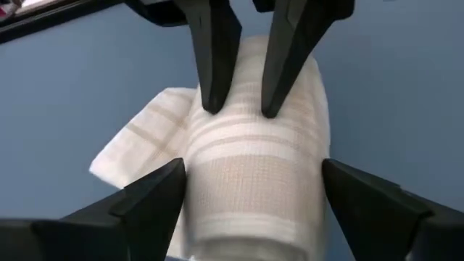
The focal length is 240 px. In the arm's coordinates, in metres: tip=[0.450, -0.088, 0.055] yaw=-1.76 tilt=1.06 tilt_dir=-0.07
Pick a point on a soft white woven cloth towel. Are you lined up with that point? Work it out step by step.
Soft white woven cloth towel: at (253, 174)
Spot straight below the gripper: (255, 174)
Offset right in the image ≈ 0.001 m
Offset up in the image ≈ -0.008 m
Image right, in the arm's axes = (cos(yaw), sin(yaw)) = (cos(-1.76), sin(-1.76)) = (-0.188, -0.982)
Image up, in the arm's axes = (-sin(yaw), cos(yaw)) = (0.982, -0.188)
Move = offset right * image right + offset up * image up = 0.001 * (-0.188, -0.982) + (-0.008) * (0.982, -0.188) = (-0.008, 0.001) m
New position = tip + move = (0.450, -0.088) + (-0.008, 0.001) = (0.442, -0.087) m
Distance to move = sqrt((-0.008)^2 + 0.001^2) = 0.008 m
Lined up (within 0.02 m)? 0.008 < 0.02, so yes
